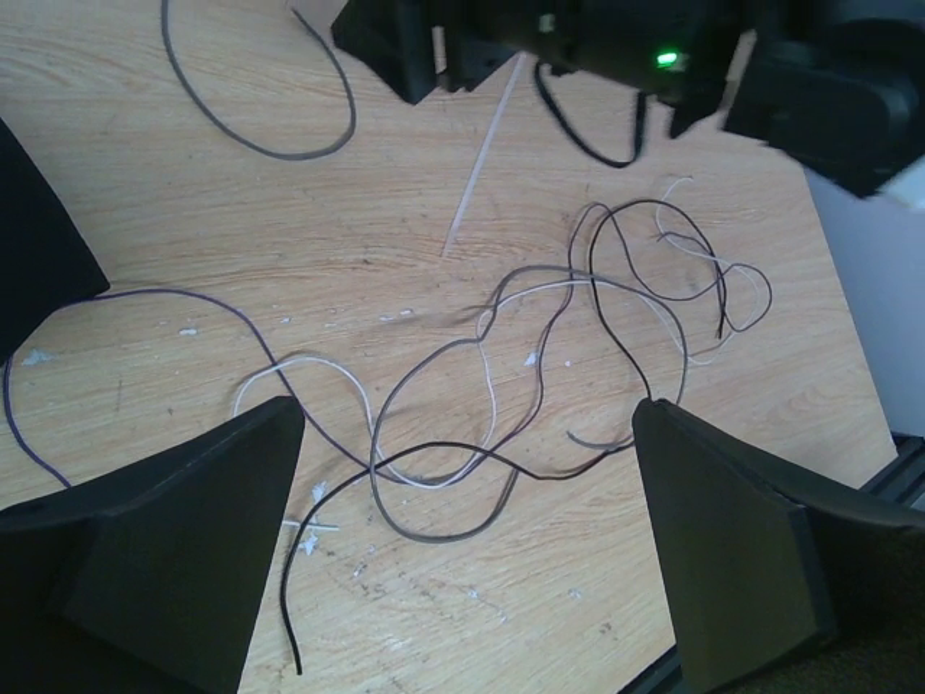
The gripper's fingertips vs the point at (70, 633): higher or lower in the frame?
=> In the frame, the gripper's fingertips appear higher than the point at (70, 633).
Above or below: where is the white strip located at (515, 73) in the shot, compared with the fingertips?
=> In the shot, the white strip located at (515, 73) is above the fingertips.
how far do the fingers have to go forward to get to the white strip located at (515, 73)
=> The fingertips would come level with the white strip located at (515, 73) after a forward move of 0.398 m.
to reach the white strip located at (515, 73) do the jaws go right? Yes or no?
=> Yes.
